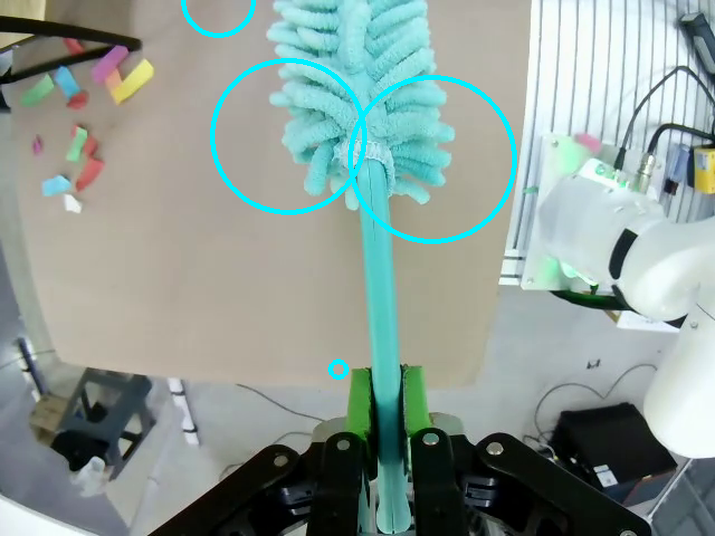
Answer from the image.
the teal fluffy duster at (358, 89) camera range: 125 mm
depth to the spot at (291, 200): 397 mm
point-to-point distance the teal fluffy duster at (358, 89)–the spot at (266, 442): 1842 mm
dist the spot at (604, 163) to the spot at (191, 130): 542 mm
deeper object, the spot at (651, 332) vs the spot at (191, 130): The spot at (651, 332)
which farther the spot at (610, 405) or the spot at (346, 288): The spot at (610, 405)
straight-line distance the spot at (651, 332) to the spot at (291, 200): 1857 mm
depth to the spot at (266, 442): 1712 mm
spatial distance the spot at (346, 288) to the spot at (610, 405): 1881 mm
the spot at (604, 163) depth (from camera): 505 mm
